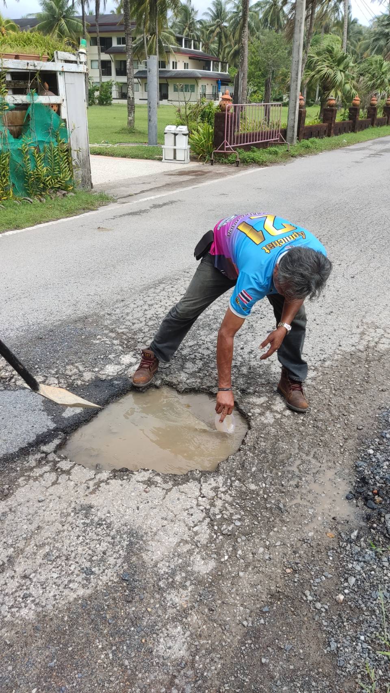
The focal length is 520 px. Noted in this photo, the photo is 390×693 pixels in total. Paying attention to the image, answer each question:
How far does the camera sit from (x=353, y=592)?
1973mm

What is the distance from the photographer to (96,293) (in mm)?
4637

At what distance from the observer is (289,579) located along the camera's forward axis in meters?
2.02

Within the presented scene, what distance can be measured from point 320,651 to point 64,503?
121 cm

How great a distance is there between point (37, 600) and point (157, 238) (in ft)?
16.3

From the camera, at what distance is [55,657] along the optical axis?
1.71 m

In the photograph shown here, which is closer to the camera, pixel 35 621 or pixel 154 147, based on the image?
pixel 35 621

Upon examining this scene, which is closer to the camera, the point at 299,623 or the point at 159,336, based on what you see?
the point at 299,623

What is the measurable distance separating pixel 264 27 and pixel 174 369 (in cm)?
7753

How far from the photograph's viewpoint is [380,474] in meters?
2.58

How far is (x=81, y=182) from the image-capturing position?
8.75 metres

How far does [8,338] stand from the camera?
12.3ft

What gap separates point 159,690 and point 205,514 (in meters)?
0.77

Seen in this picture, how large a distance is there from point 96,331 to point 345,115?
2378cm

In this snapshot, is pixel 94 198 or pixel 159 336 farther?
pixel 94 198

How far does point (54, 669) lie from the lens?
1.68 m

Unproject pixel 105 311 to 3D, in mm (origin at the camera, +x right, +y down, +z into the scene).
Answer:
(-728, -284, 4242)

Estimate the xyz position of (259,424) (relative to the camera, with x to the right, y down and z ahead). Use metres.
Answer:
(0.36, 0.44, 2.94)

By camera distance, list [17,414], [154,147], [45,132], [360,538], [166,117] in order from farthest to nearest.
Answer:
[166,117]
[154,147]
[45,132]
[17,414]
[360,538]

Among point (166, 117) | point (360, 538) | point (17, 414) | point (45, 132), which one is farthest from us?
point (166, 117)

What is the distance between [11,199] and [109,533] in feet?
21.9

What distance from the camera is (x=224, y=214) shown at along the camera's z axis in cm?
750

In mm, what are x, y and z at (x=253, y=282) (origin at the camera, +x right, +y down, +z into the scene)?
(264, -290, 2354)
